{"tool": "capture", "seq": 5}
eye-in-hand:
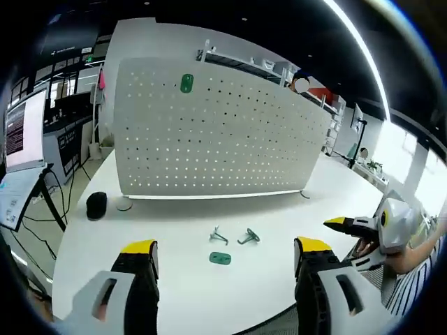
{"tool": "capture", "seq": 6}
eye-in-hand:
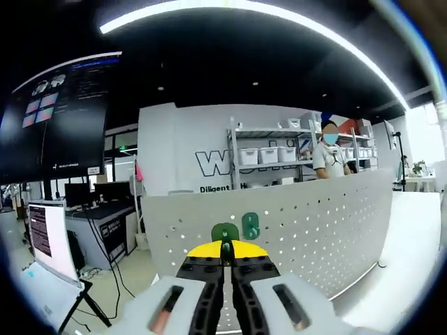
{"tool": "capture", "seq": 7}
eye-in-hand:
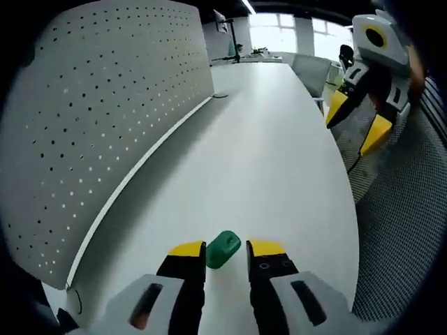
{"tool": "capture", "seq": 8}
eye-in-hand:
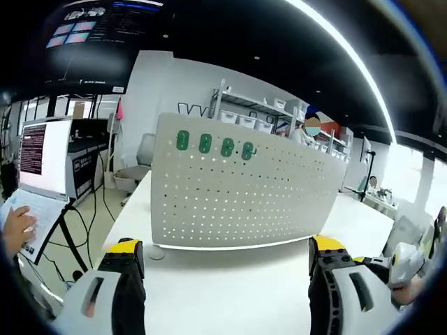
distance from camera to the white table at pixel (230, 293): 26.8 cm
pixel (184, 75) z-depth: 230.2 cm
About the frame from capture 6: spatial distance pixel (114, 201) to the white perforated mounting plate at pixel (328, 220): 335.4 cm
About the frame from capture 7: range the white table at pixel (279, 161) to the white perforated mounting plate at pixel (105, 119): 28.8 cm
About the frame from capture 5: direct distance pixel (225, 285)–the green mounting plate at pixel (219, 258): 6.2 cm
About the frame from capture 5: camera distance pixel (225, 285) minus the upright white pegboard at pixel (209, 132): -13.2 cm
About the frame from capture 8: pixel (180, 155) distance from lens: 32.0 cm
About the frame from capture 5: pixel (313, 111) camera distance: 41.9 cm
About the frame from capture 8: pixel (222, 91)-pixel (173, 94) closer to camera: Pixel (222, 91)
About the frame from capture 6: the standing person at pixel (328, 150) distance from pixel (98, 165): 176.3 cm
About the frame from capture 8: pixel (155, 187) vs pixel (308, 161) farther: Pixel (308, 161)
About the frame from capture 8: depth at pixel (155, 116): 227.9 cm
